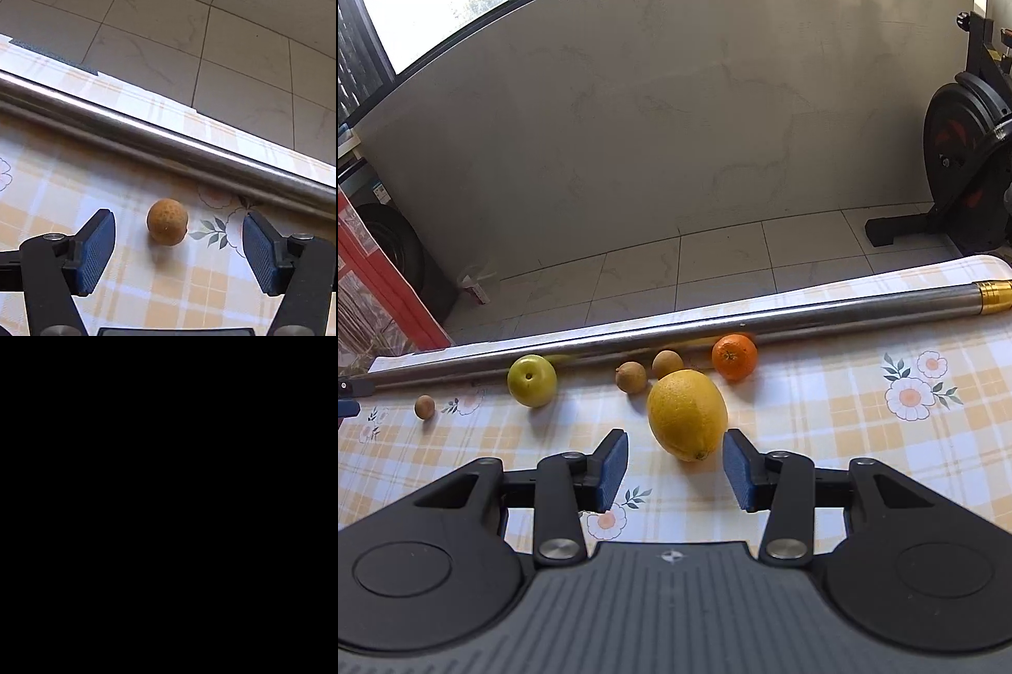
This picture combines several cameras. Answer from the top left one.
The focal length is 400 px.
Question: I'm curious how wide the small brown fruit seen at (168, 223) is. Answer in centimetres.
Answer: 2.5 centimetres

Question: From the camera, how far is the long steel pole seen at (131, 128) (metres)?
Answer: 0.263 metres

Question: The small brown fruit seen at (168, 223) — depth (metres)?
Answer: 0.234 metres

